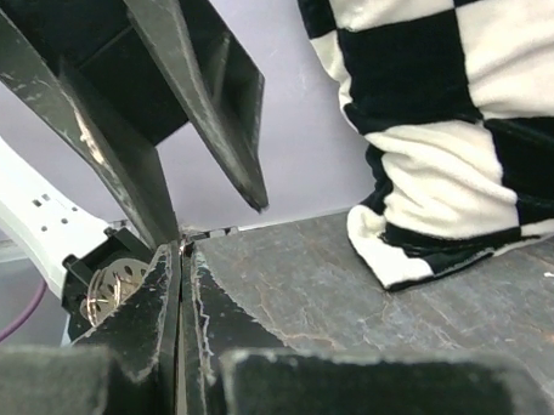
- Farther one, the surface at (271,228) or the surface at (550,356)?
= surface at (271,228)
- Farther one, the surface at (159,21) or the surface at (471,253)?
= surface at (471,253)
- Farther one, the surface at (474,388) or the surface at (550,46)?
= surface at (550,46)
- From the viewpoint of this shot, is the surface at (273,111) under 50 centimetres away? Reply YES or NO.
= NO.
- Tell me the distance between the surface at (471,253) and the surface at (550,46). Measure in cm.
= 21.8
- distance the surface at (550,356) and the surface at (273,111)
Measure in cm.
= 41.2
